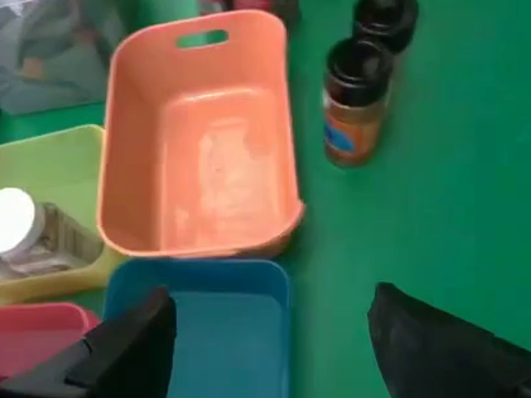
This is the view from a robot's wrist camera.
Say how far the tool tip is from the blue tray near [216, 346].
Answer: approx. 23.5 centimeters
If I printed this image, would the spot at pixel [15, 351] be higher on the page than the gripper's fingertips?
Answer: no
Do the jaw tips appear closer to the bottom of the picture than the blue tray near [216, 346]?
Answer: no
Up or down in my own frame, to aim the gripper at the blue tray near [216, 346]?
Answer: down
